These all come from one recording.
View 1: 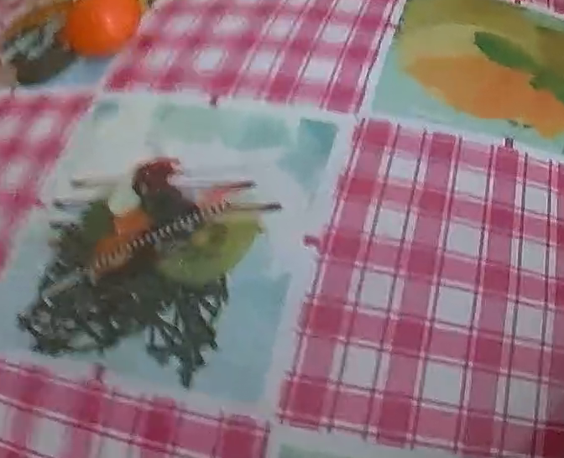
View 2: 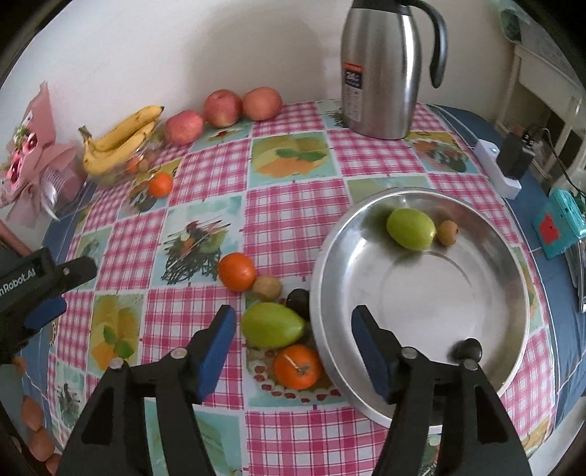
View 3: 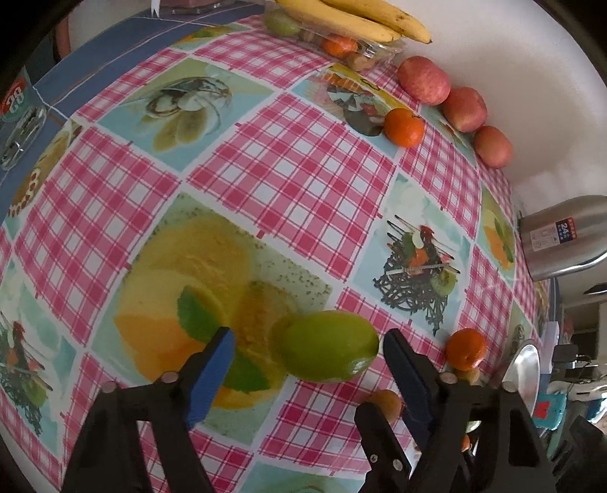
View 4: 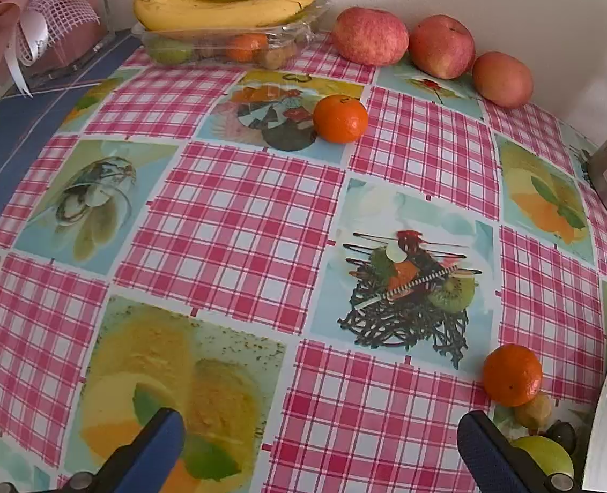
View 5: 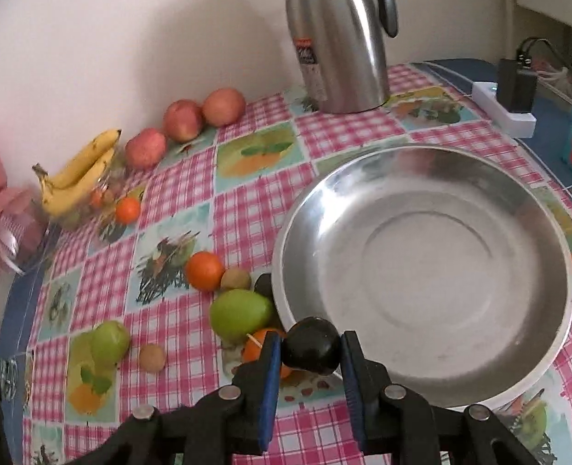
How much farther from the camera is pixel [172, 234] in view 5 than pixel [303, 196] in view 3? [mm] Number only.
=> 170
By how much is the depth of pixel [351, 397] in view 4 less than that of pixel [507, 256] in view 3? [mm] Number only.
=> 76
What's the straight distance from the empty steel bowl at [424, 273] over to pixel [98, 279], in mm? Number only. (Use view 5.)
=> 387
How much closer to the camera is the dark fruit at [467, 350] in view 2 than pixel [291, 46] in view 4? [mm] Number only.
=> 140
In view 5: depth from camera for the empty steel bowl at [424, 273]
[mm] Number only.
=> 195
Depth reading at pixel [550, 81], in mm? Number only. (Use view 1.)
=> 207
